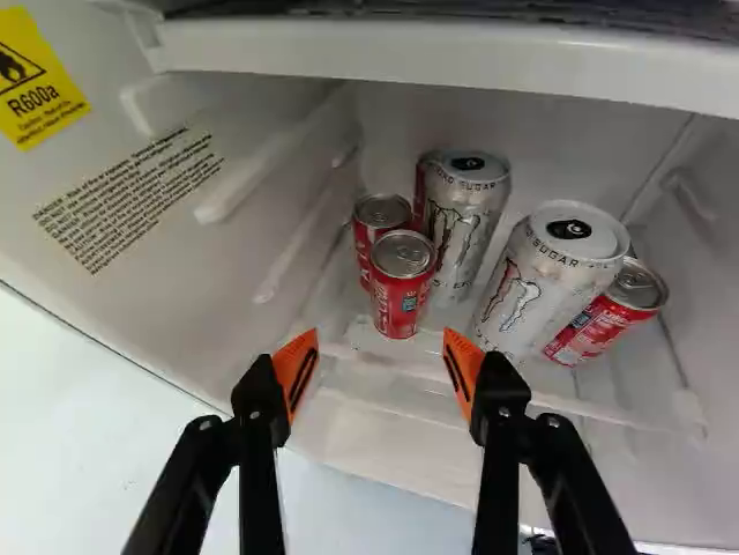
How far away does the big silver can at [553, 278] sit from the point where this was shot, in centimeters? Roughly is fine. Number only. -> 16
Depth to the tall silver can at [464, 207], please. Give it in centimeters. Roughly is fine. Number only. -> 21
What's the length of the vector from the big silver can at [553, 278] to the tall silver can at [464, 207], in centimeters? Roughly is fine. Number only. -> 9
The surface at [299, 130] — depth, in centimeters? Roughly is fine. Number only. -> 24
